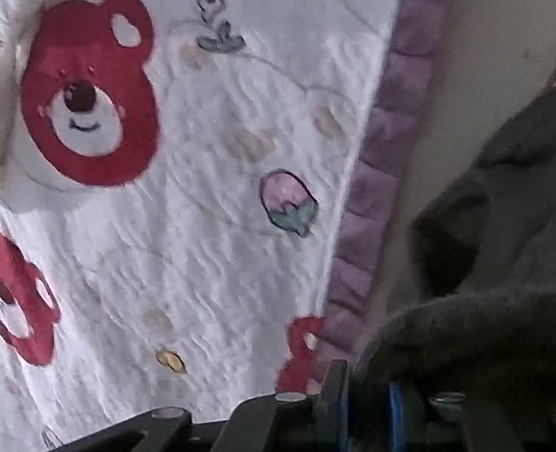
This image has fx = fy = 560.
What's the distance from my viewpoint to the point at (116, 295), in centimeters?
72.4 cm.
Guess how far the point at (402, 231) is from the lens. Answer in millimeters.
617 mm.
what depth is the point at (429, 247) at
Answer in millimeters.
546 mm.
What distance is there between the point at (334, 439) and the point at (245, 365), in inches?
25.7 in.
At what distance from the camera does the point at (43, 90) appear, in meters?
0.645 m.
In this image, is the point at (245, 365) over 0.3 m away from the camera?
Yes.
